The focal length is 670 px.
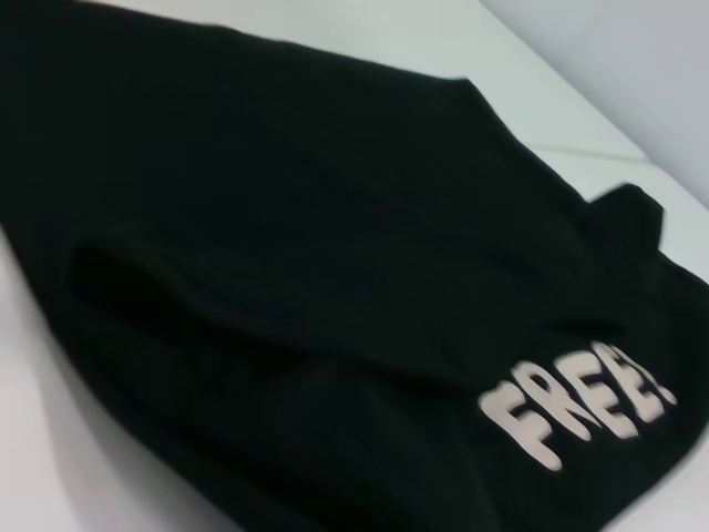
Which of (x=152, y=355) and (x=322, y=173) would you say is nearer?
(x=152, y=355)

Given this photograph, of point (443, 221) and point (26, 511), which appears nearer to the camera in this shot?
point (26, 511)

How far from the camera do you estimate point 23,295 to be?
0.258 meters

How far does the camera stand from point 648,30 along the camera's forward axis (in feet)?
3.052

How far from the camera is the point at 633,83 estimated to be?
951 mm

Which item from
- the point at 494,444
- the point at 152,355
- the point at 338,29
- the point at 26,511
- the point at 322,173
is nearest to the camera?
the point at 26,511

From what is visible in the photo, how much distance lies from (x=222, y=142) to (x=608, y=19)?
2.578 ft

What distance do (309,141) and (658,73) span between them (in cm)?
69.3

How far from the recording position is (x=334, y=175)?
41.5 centimetres

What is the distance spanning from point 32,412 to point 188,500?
0.196ft

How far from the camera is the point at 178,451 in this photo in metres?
0.237

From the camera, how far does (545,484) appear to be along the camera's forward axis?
311 mm

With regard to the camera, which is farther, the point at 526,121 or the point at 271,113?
the point at 526,121

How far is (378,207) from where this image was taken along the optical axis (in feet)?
1.361

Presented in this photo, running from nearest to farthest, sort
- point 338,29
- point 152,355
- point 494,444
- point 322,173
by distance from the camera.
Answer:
point 152,355 < point 494,444 < point 322,173 < point 338,29

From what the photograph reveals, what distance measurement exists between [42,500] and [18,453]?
17 millimetres

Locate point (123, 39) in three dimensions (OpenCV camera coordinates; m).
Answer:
(-0.133, -0.138, 0.406)

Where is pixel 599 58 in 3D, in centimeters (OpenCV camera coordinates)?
(36.4, -30.5, 98.1)

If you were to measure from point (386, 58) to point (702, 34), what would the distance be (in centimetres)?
49.0

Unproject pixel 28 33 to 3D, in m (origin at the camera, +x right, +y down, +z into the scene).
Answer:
(-0.170, -0.126, 0.363)

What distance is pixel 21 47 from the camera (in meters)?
0.353

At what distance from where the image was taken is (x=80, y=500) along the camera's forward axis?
0.214m

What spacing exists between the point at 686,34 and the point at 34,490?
0.953m
